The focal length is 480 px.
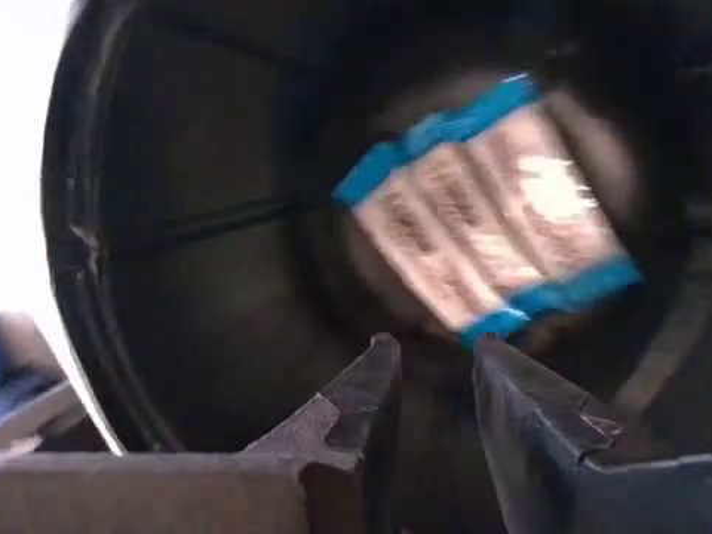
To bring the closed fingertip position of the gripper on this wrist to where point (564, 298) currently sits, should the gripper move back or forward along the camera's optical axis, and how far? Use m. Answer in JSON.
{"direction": "forward", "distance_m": 0.098}

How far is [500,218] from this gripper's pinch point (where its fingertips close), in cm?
11.7

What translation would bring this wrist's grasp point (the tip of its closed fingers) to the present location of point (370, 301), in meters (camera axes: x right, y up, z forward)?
(-0.011, 0.003, 0.131)

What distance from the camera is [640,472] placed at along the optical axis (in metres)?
0.043

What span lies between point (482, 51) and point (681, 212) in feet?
0.340

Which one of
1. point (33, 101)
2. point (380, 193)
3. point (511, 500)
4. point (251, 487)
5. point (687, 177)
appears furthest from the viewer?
point (33, 101)

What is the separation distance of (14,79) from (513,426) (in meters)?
0.323

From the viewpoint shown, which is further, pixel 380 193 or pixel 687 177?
pixel 380 193

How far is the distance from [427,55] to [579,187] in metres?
0.084

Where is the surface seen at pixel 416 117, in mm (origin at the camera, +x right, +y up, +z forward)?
(27, 65, 209)

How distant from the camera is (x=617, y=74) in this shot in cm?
17.7

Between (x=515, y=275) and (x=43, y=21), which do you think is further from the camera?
(x=43, y=21)

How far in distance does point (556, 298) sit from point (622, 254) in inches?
1.30

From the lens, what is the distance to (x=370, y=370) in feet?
0.283

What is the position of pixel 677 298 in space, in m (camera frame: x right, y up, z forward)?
(0.133, -0.013, 0.188)

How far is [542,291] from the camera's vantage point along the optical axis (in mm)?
209

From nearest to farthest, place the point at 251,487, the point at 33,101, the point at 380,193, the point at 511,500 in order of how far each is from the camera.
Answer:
the point at 251,487 < the point at 511,500 < the point at 380,193 < the point at 33,101

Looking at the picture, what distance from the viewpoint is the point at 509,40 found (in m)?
0.186

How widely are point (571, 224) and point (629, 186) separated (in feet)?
0.089

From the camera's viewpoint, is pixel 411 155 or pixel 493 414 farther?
pixel 411 155

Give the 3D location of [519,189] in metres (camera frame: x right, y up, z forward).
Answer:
(0.071, 0.034, 0.203)

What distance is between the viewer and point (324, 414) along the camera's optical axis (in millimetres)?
70

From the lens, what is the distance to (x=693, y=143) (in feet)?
0.569

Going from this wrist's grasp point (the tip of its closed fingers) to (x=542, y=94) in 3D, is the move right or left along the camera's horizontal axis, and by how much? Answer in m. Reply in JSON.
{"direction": "right", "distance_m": 0.057}

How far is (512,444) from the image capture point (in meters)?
0.078

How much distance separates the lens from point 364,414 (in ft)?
0.226
